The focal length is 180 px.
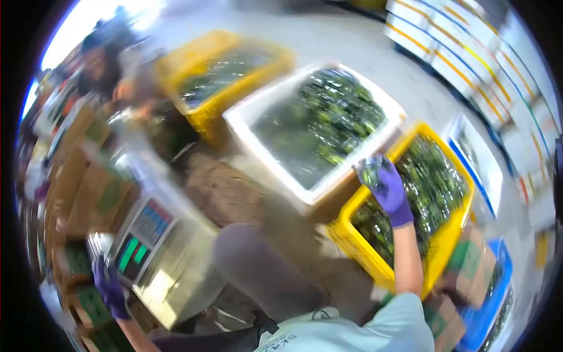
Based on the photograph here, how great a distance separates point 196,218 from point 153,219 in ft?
0.412

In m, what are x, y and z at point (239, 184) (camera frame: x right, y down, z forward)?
(-0.169, 0.014, 0.551)

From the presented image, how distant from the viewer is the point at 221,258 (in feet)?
1.033

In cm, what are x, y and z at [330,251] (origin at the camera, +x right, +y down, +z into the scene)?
(15.5, 29.8, 70.1)

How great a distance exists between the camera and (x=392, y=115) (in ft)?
2.035

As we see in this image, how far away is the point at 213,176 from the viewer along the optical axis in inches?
21.93

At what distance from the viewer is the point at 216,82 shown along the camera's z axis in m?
0.724

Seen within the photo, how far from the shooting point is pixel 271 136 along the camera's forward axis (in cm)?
70.5

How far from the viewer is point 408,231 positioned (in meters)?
0.341

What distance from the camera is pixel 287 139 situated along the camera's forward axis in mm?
713

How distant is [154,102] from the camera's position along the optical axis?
0.611 m

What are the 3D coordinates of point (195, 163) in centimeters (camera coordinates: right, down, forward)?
(-35.0, -5.8, 57.7)

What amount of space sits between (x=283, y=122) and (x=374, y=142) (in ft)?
1.171

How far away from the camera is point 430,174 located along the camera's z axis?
0.610 metres
